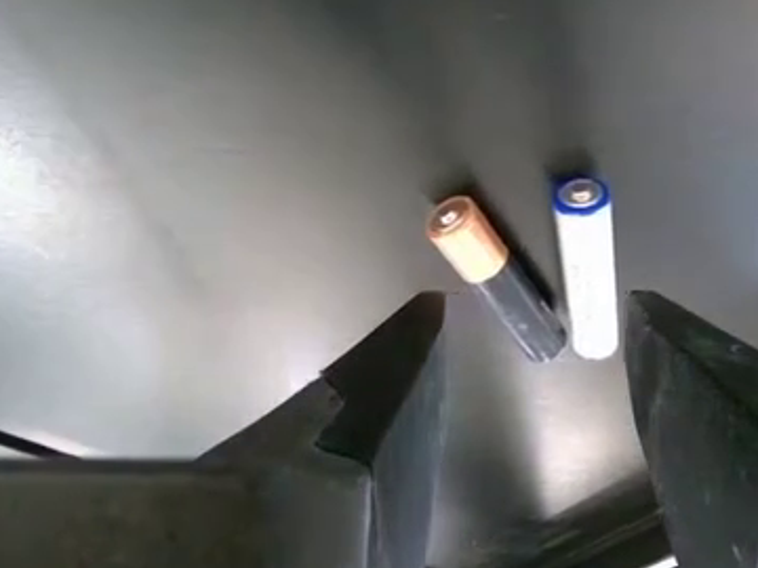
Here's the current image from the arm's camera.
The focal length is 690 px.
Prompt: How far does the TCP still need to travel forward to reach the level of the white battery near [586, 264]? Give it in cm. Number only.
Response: 2

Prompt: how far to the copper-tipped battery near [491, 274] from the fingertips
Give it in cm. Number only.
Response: 2

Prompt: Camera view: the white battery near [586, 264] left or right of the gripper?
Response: right

